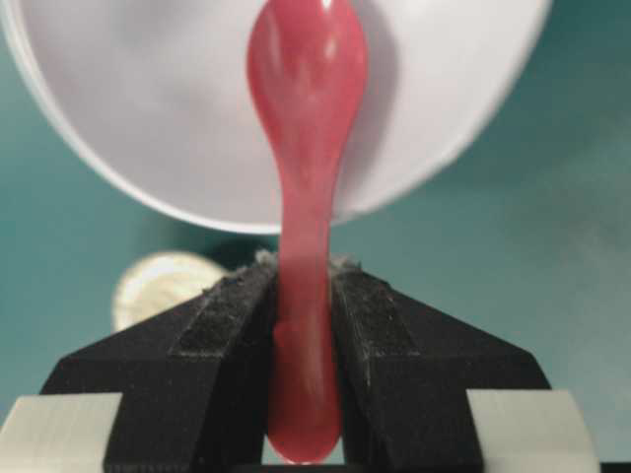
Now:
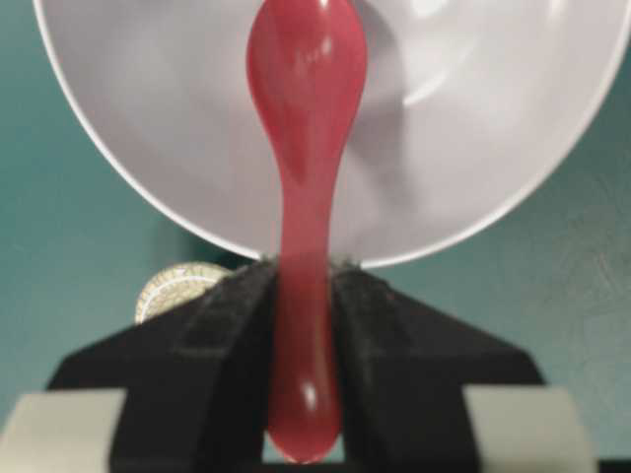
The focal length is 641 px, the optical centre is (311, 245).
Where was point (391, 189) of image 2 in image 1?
[346, 151]
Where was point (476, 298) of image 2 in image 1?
[458, 272]
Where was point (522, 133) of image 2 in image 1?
[462, 78]
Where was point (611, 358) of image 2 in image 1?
[605, 328]
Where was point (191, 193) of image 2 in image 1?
[149, 163]
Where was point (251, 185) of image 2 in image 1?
[211, 156]
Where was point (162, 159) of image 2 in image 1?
[121, 131]
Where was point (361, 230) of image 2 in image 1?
hidden
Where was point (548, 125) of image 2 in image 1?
[484, 65]
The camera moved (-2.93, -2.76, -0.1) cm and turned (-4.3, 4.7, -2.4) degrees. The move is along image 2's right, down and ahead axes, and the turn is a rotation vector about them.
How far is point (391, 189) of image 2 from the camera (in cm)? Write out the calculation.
Match in image 1: (346, 151)
Lens distortion: small
With the camera's turn undone = (346, 151) rotated by (4.3, -4.7, 2.4) degrees = (298, 102)
Disparity in x = 298 - 391 = -93 px
Pixels from centre = 298 - 311 = -13 px
Depth = (focal length * move right - pixels from centre * move ahead) / disparity = (641 * (-2.93) - (-13) * (-0.1)) / (-93) = (-1878.13 - 1.3) / (-93) = -1879.43 / (-93) = 20.2 cm
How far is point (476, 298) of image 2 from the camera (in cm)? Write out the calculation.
Match in image 1: (458, 272)
Lens distortion: small
With the camera's turn undone = (458, 272) rotated by (4.3, -4.7, 2.4) degrees = (403, 229)
Disparity in x = 403 - 476 = -73 px
Pixels from centre = 403 - 311 = 92 px
Depth = (focal length * move right - pixels from centre * move ahead) / disparity = (641 * (-2.93) - 92 * (-0.1)) / (-73) = (-1878.13 - (-9.2)) / (-73) = -1868.93 / (-73) = 25.6 cm
